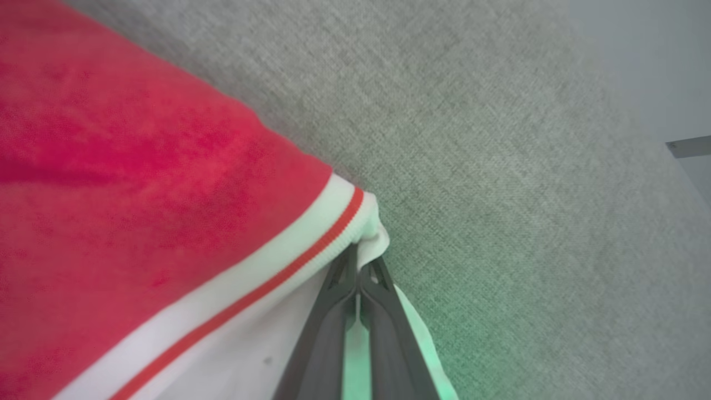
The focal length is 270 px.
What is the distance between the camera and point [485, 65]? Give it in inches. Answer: about 4.2 in
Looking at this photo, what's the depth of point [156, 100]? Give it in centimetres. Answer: about 6.9 cm
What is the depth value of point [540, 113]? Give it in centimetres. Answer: about 11.2 cm
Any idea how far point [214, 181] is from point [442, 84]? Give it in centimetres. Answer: about 8.5 cm
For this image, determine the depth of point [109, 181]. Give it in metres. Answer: about 0.069 m
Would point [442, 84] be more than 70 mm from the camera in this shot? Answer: yes
